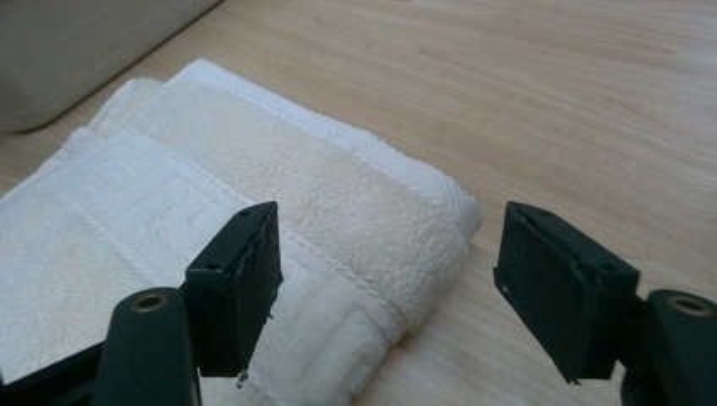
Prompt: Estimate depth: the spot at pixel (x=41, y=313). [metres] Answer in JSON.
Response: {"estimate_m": 0.117}

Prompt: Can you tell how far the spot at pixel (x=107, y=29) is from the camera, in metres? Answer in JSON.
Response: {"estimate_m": 0.241}

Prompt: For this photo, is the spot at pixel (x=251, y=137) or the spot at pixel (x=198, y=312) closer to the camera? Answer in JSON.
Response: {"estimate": "spot at pixel (x=198, y=312)"}

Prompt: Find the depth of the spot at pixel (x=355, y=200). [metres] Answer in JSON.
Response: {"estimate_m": 0.133}

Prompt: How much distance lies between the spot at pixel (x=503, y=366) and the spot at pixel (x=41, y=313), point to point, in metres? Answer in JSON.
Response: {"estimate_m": 0.158}

